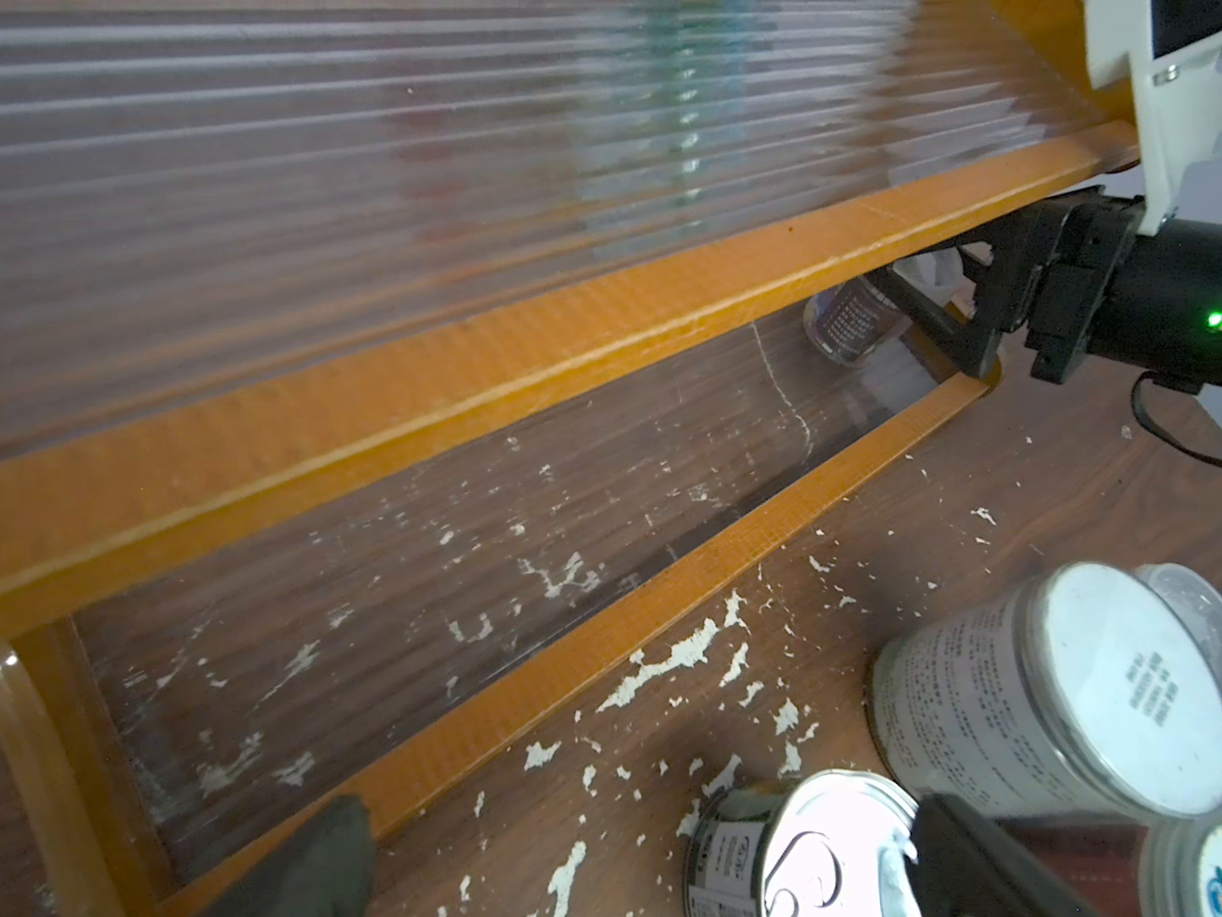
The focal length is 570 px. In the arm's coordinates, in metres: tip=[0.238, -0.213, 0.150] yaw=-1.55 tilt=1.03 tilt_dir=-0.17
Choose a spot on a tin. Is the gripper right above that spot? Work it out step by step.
Tin: at (800, 901)
Spot straight below the gripper: (520, 843)
Error right in the picture ≈ 0.078 m
Error up in the picture ≈ -0.015 m
Picture right, in the arm's axes = (cos(yaw), sin(yaw)) = (cos(-1.55), sin(-1.55)) = (0.021, -1.000)
Picture up, in the arm's axes = (-sin(yaw), cos(yaw)) = (1.000, 0.021)
Move = error right * picture right + error up * picture up = 0.078 * (0.021, -1.000) + (-0.015) * (1.000, 0.021) = (-0.013, -0.078) m
Goal = tip + move = (0.238, -0.213) + (-0.013, -0.078) = (0.225, -0.291) m
Length of the move = sqrt((-0.013)^2 + (-0.078)^2) = 0.079 m
Lined up (within 0.02 m)? 0.079 >= 0.02, so no
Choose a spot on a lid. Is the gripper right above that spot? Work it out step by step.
Lid: at (1132, 693)
Spot straight below the gripper: (520, 843)
Error right in the picture ≈ 0.195 m
Error up in the picture ≈ 0.042 m
Picture right, in the arm's axes = (cos(yaw), sin(yaw)) = (cos(-1.55), sin(-1.55)) = (0.021, -1.000)
Picture up, in the arm's axes = (-sin(yaw), cos(yaw)) = (1.000, 0.021)
Move = error right * picture right + error up * picture up = 0.195 * (0.021, -1.000) + 0.042 * (1.000, 0.021) = (0.046, -0.194) m
Goal = tip + move = (0.238, -0.213) + (0.046, -0.194) = (0.284, -0.407) m
Length of the move = sqrt(0.046^2 + (-0.194)^2) = 0.199 m
Lined up (within 0.02 m)? 0.199 >= 0.02, so no
